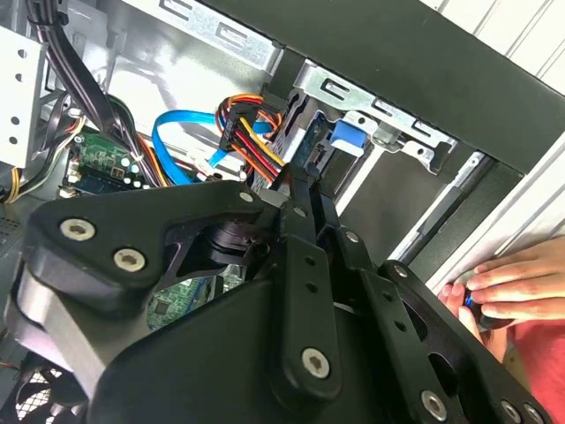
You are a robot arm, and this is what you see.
Q: delta depth the surface at 449,13 vs the surface at 442,73? A rough figure will do. Spell it out.
A: Fifteen centimetres.
Q: How far is the surface at 544,56 located from the surface at 449,13? A rough figure will do. Spell it out.
A: Ten centimetres.
Q: distance from camera to the surface at 301,352? A rough figure will do. Spell it out.
A: Six centimetres.
Q: Please report the distance between the lens and the surface at 544,56. A rough figure will do. Spell it out.
A: Thirty-one centimetres.
Q: Depth of the surface at 104,65 from the viewer? A rough figure will do. Spell it out.
A: Twenty-four centimetres.
Q: Estimate how far the surface at 301,352 lies from the surface at 538,104 in the physical scene. A rough figure will do. Spell it out.
A: Sixteen centimetres.
Q: what depth is the surface at 53,355 at
A rough figure will do. Spell it out.
A: Seven centimetres.
